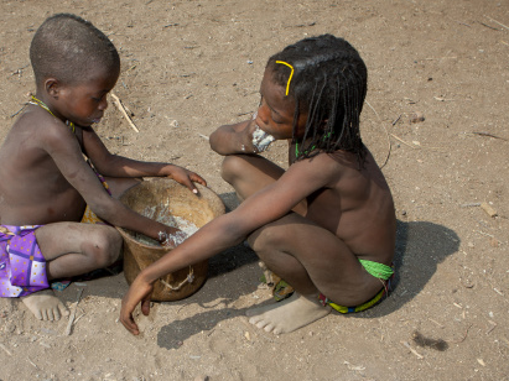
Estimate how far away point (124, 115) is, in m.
3.775
